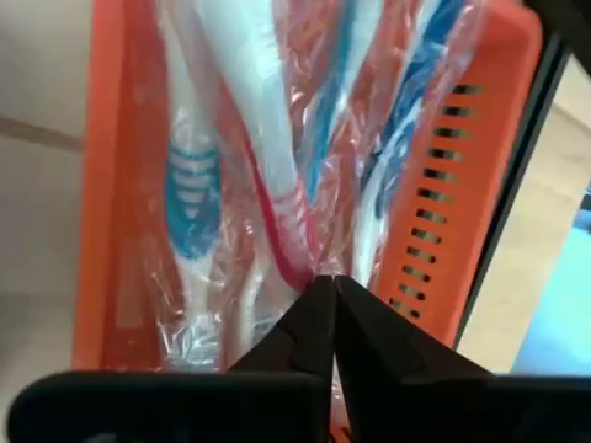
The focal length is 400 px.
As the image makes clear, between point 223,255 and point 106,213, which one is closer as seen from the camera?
point 106,213

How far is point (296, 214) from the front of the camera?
118mm

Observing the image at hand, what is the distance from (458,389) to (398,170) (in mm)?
105

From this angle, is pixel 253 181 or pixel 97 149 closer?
pixel 97 149

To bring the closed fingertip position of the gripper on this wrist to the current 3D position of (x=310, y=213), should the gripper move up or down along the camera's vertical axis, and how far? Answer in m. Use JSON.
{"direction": "up", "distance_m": 0.022}

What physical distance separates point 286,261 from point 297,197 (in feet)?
0.066

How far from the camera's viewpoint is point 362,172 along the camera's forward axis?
0.132 m

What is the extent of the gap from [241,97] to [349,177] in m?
0.044

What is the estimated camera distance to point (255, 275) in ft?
0.407

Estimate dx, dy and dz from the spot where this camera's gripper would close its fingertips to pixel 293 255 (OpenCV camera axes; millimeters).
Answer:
(-11, -9, 13)

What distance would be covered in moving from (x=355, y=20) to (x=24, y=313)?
0.416ft

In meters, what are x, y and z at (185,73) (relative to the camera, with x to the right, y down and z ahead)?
(-0.029, -0.038, 0.104)

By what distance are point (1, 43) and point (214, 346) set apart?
0.100m

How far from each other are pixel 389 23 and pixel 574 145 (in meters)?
0.175

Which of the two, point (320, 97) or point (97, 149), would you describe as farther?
point (320, 97)

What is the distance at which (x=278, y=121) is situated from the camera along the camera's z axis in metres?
0.109

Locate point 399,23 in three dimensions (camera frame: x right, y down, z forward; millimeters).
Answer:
(30, -58, 117)

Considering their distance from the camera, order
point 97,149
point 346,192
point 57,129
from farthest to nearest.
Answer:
point 346,192 → point 57,129 → point 97,149

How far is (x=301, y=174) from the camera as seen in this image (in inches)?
4.71

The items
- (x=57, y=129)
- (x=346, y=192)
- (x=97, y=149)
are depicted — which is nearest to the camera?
(x=97, y=149)

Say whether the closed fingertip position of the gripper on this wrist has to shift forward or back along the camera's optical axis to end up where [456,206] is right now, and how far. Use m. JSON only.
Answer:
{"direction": "forward", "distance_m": 0.020}

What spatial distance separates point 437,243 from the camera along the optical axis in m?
0.134

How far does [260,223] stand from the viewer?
0.396 ft

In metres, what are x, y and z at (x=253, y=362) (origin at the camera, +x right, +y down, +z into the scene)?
(-0.007, 0.022, 0.062)

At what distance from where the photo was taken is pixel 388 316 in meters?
0.079

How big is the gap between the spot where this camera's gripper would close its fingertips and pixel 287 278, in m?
0.020

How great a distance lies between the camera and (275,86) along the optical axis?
106 mm
